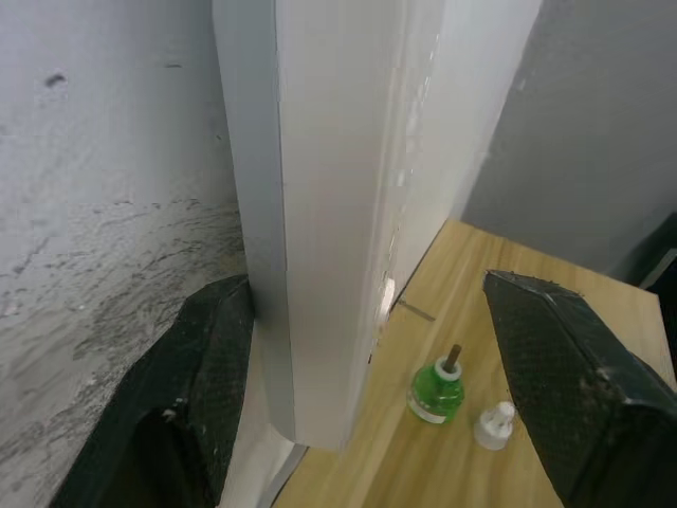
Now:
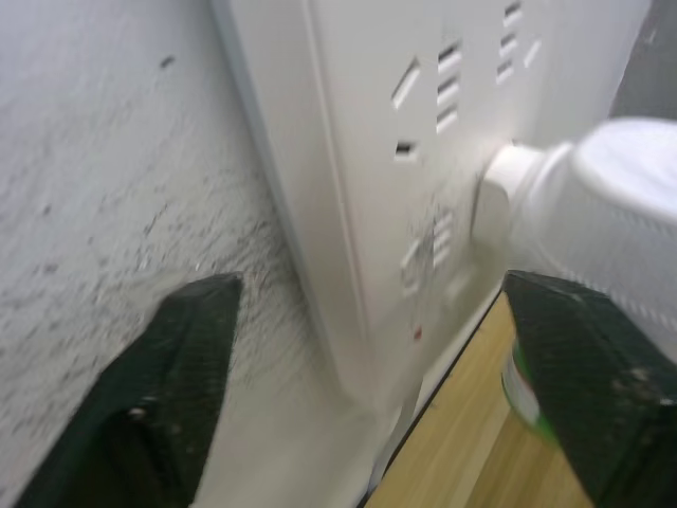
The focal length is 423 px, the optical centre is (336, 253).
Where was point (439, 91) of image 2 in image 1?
moved
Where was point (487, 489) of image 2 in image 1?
out of view
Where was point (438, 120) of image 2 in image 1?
moved
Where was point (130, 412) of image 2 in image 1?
on the gripper
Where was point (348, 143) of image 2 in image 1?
moved
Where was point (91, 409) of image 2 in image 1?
on the gripper
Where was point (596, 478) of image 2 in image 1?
on the gripper
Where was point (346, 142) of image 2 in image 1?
moved
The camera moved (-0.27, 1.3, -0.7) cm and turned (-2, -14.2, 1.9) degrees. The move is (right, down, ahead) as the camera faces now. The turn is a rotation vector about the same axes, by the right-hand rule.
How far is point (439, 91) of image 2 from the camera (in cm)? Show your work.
Match in image 1: it moved, so can't triangulate
Depth ≈ 9.1 cm
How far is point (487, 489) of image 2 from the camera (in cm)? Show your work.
Match in image 1: out of view, so can't triangulate
Depth ≈ 29.0 cm
